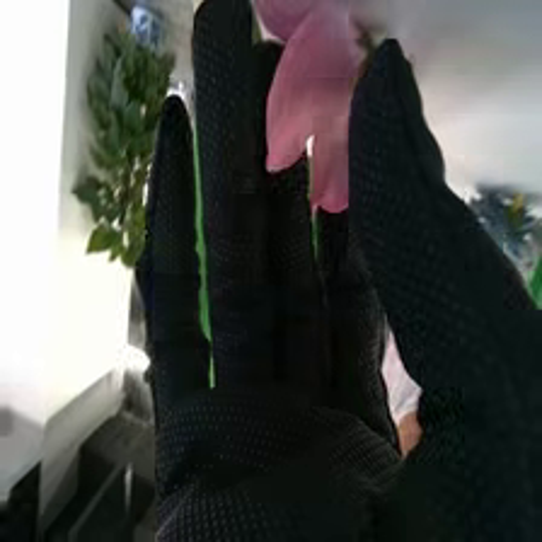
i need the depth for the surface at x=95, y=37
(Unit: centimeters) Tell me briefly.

In this image, the depth of the surface at x=95, y=37 is roughly 225.9cm.

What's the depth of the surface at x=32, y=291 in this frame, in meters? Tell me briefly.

The depth of the surface at x=32, y=291 is 2.181m.

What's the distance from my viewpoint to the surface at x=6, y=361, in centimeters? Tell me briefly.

The surface at x=6, y=361 sits 223.1cm from the camera.

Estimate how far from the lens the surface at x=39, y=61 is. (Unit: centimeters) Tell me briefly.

Along the camera's viewing axis, the surface at x=39, y=61 is 201.0cm out.

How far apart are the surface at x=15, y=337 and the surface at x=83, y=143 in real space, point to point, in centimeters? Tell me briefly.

The distance of the surface at x=15, y=337 from the surface at x=83, y=143 is about 104.0cm.

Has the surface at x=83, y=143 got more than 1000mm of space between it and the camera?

Yes

